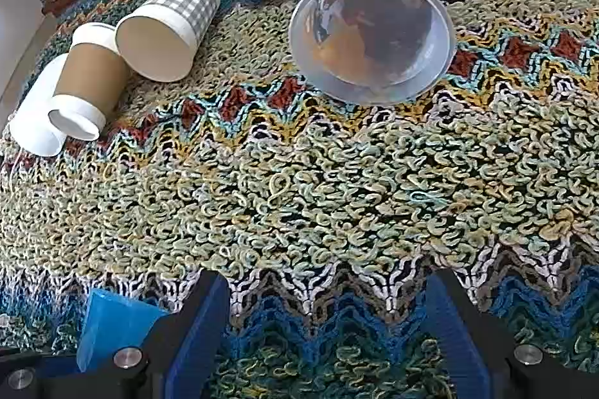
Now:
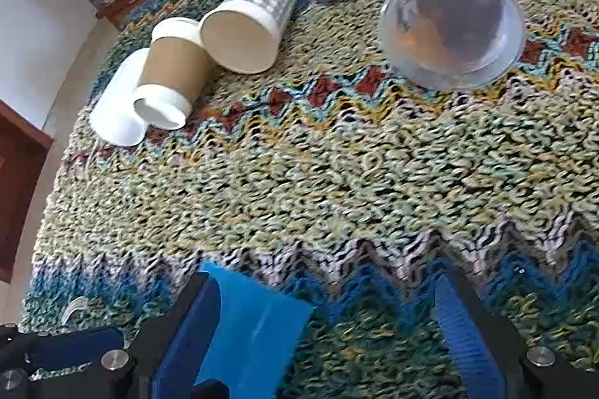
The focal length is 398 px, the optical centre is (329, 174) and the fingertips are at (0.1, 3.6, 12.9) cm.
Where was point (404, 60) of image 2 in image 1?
[319, 71]
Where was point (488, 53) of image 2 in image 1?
[413, 64]
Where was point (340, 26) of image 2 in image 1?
[262, 31]
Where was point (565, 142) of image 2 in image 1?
[495, 166]
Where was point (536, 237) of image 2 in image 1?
[457, 273]
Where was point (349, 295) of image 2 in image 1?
[252, 330]
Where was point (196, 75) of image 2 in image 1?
[113, 83]
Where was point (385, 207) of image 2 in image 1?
[291, 235]
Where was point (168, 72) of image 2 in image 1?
[83, 81]
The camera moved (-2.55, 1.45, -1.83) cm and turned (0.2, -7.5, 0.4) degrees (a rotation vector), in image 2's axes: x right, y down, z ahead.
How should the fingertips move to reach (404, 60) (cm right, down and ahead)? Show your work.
Same point in image 1: (319, 71)
Lens distortion: too large to triangulate
Depth ≈ 25.0 cm
Right of the camera ≈ 4.9 cm
Down from the camera ≈ -7.5 cm
From the fingertips = (right, down, depth) − fingertips = (4.9, -7.5, 25.0) − (0.1, 3.6, 12.9) = (4.8, -11.1, 12.1) cm
Between the fingers? no
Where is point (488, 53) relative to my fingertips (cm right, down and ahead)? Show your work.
Same point in image 1: (413, 64)
Lens distortion: too large to triangulate
Depth ≈ 24.8 cm
Right of the camera ≈ 10.9 cm
Down from the camera ≈ -8.3 cm
From the fingertips = (right, down, depth) − fingertips = (10.9, -8.3, 24.8) − (0.1, 3.6, 12.9) = (10.8, -11.9, 11.9) cm
Between the fingers? no
